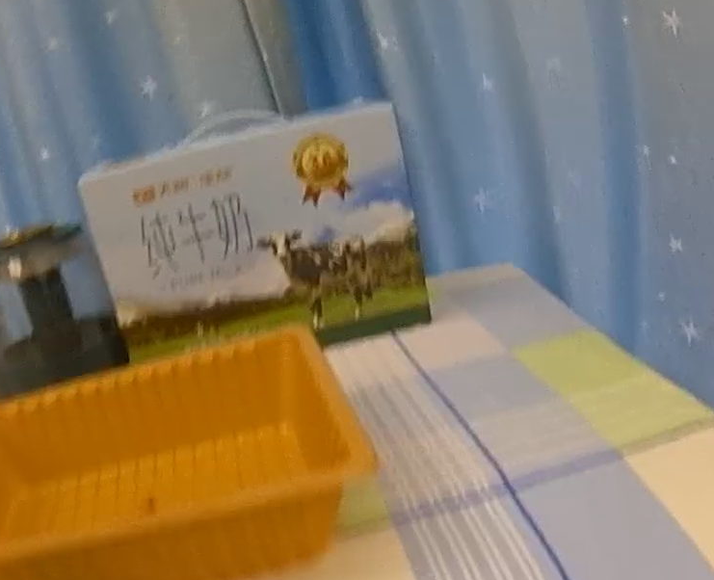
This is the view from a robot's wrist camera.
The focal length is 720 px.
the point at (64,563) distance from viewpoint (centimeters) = 31.9
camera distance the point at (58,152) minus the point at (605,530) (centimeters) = 50.0
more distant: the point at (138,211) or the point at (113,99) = point at (113,99)
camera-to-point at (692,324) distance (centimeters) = 83.8
